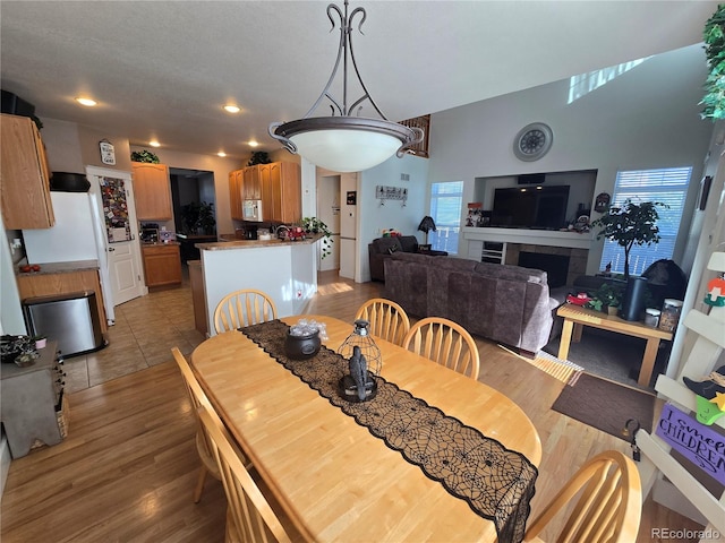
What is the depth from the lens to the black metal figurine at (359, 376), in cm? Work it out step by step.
Opposite edges: (357, 346), (360, 400)
Real span across the view ≈ 23.0 cm
Span in pixels = sqrt((360 - 357)^2 + (400 - 346)^2) = 54 px
Focal length ≈ 300 px
Distance from the camera = focal length * real span / span in pixels = 300 * 23.0 / 54 = 127.8 cm
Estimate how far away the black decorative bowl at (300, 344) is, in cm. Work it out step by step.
Opposite edges: (284, 346), (320, 346)
Real span across the view ≈ 18.9 cm
Span in pixels = 320 - 284 = 36 px
Distance from the camera = focal length * real span / span in pixels = 300 * 18.9 / 36 = 157.5 cm
